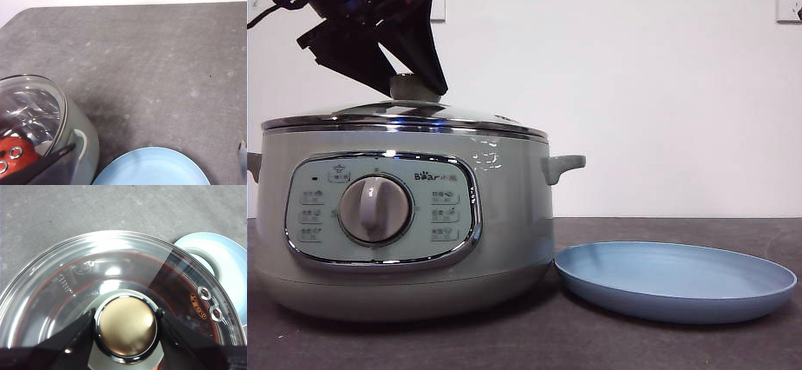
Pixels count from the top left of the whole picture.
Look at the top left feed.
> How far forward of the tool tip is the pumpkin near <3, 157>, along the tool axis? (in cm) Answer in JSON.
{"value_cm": 17.8}
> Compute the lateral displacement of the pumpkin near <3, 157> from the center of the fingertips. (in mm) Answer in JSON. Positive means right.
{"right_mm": -222}
